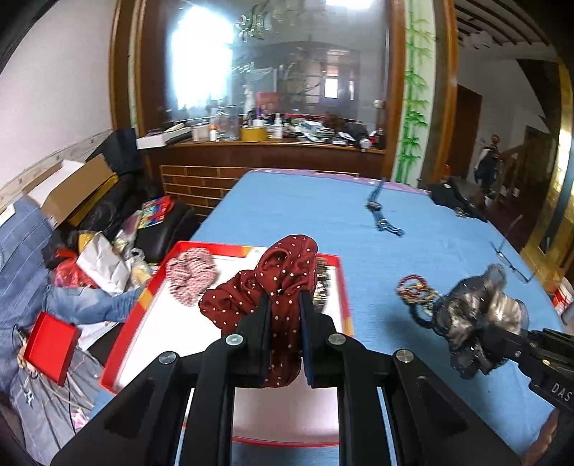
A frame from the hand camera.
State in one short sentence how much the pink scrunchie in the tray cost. The photo can't show what the pink scrunchie cost.
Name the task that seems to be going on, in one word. Sorting
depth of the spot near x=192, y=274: Around 28.0 centimetres
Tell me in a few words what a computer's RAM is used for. Short-term working memory
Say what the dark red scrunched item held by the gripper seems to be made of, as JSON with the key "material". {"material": "fabric"}
